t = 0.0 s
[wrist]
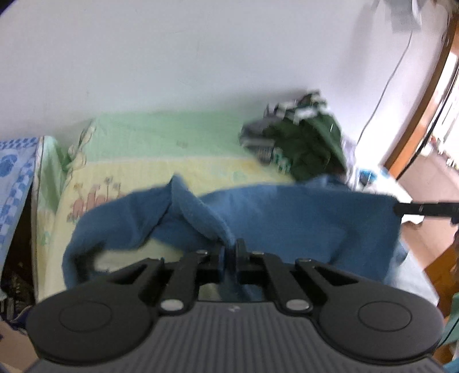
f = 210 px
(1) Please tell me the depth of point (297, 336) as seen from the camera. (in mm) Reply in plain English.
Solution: The z-distance from the camera to point (297, 336) is 45 millimeters.
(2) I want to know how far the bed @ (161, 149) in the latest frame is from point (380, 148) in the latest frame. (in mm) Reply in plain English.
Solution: The distance from the bed @ (161, 149) in the latest frame to point (380, 148) in the latest frame is 1271 millimeters.
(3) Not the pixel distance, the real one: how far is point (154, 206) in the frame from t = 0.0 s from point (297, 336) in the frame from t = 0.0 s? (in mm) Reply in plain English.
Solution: The segment joining point (154, 206) in the frame from t = 0.0 s and point (297, 336) in the frame from t = 0.0 s has a length of 264 millimeters.
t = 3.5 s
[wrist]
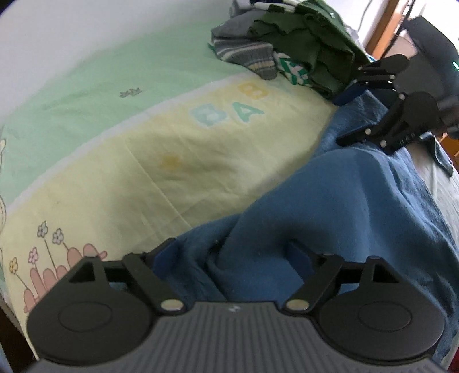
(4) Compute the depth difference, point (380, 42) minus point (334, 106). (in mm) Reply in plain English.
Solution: How much farther point (380, 42) is than point (334, 106) from the camera: 580 millimeters.
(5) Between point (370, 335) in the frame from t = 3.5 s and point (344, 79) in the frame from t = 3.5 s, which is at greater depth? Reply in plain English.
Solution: Of point (370, 335) in the frame from t = 3.5 s and point (344, 79) in the frame from t = 3.5 s, the one sitting further away is point (344, 79) in the frame from t = 3.5 s.
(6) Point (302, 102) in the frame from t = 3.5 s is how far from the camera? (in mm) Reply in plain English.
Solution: Point (302, 102) in the frame from t = 3.5 s has a depth from the camera of 275 millimeters.
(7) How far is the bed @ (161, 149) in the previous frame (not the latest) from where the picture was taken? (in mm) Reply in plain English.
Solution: The bed @ (161, 149) in the previous frame (not the latest) has a depth from the camera of 449 millimeters.
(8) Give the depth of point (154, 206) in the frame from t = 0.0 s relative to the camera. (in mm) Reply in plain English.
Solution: From where the picture was taken, point (154, 206) in the frame from t = 0.0 s is about 276 millimeters away.
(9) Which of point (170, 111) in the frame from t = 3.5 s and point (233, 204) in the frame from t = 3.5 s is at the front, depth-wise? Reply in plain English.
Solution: Out of point (170, 111) in the frame from t = 3.5 s and point (233, 204) in the frame from t = 3.5 s, closest to the camera is point (233, 204) in the frame from t = 3.5 s.
